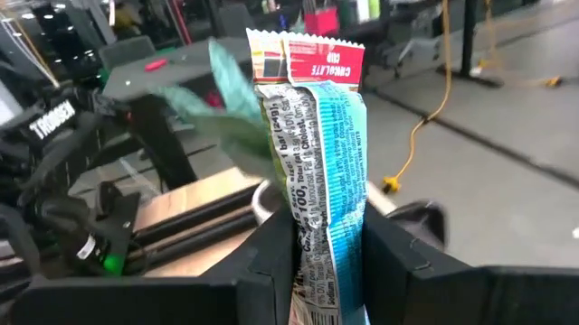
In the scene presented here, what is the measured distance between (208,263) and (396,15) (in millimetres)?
2186

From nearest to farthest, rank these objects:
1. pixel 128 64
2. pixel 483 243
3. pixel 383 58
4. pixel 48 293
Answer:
1. pixel 48 293
2. pixel 128 64
3. pixel 483 243
4. pixel 383 58

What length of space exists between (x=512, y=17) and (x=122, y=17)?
15.185ft

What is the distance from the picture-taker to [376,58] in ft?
11.06

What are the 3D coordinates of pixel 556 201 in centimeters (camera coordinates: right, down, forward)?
(123.1, 17.7, 136.3)

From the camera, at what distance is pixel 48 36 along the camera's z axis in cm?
280.5

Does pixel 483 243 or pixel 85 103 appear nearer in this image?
pixel 85 103

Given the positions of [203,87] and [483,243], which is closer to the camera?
[203,87]

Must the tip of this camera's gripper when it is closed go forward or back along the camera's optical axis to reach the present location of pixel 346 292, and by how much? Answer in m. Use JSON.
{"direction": "back", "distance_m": 0.022}

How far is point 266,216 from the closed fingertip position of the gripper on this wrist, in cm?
21.8

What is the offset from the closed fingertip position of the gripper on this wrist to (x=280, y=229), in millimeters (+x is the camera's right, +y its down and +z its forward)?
(-14, 0, -28)

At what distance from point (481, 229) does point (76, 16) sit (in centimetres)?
375.4

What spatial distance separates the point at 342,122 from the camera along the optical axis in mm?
84

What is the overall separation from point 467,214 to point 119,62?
9.447 feet

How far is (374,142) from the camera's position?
2.20 m

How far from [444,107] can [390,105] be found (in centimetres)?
45.5

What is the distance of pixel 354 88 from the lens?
0.316 feet

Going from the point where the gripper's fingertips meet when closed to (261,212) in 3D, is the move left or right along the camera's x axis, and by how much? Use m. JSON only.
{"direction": "left", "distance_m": 0.046}

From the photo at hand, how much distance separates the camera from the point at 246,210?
0.43 metres

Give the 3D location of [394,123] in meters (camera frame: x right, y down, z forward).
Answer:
(0.816, -0.330, 2.371)

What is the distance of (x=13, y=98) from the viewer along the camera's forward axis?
2.68m

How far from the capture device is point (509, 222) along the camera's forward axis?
1.33 metres

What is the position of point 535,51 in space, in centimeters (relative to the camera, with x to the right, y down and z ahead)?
(232.2, -108.1, 280.2)

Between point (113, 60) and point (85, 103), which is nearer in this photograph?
point (85, 103)

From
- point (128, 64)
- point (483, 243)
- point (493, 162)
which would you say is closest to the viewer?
point (128, 64)

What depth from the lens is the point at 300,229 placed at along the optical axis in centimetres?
8.7

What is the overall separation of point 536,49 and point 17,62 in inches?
197.77
